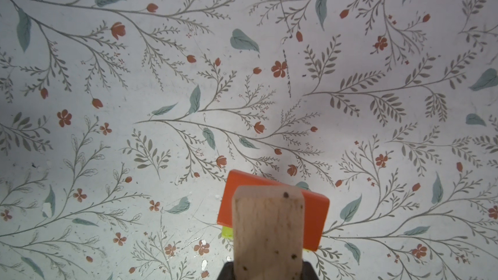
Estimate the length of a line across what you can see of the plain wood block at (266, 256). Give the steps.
True span ≈ 2.7 cm
Opposite edges: (234, 256), (301, 256)
Span in pixels = 301 − 234 = 67 px
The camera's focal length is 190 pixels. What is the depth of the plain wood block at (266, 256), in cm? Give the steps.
Distance = focal length × true span ÷ span in pixels = 190 × 2.7 ÷ 67 = 7.7 cm
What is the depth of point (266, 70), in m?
0.203
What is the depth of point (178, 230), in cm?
21.6
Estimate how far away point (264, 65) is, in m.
0.203
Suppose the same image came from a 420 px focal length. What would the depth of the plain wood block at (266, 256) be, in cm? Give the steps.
Distance = focal length × true span ÷ span in pixels = 420 × 2.7 ÷ 67 = 16.9 cm
